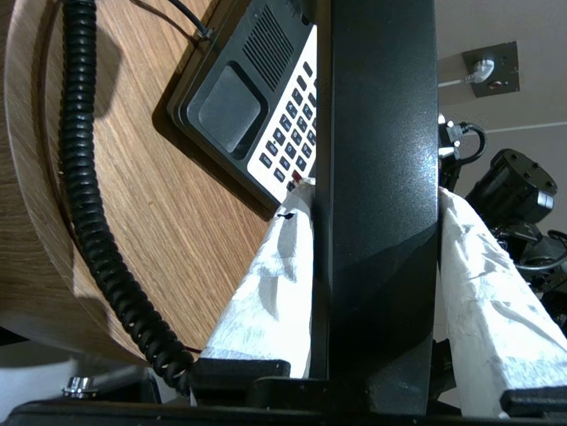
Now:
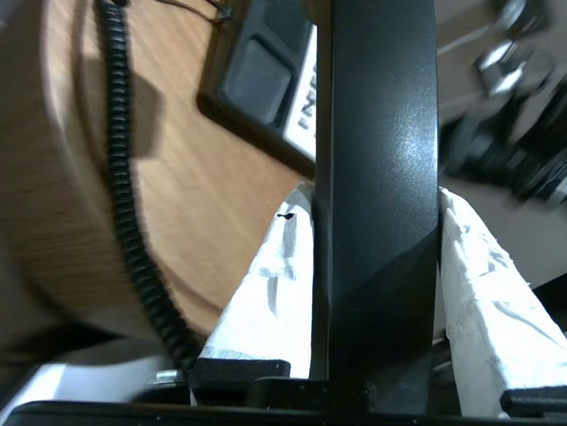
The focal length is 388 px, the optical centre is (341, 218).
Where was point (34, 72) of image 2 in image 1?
out of view
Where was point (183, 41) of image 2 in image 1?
[163, 49]
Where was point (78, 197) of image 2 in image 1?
[20, 201]
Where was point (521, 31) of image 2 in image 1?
[490, 90]
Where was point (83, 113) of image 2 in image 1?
[42, 112]
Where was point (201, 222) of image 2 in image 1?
[152, 239]
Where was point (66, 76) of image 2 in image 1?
[30, 69]
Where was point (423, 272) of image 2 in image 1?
on the gripper
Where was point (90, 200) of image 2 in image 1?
[34, 206]
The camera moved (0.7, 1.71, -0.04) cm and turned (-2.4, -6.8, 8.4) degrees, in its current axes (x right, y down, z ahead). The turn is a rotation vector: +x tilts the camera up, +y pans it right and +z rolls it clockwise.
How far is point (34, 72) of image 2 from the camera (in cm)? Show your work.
Same point in image 1: out of view, so can't triangulate
Depth ≈ 21.5 cm
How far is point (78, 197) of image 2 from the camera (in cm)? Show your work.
Same point in image 1: (20, 201)
Lens distortion: small
With the camera's turn undone = (20, 201) rotated by (2.4, 6.8, -8.4) degrees = (90, 227)
Parallax in y = 227 - 197 = 30 px
Pixels from centre = 227 - 218 = 9 px
Depth = (focal length × move down - pixels from centre × move ahead) / parallax = (388 × 1.71 - 9 × (-0.04)) / 30 = (663.48 - (-0.36)) / 30 = 663.84 / 30 = 22.1 cm
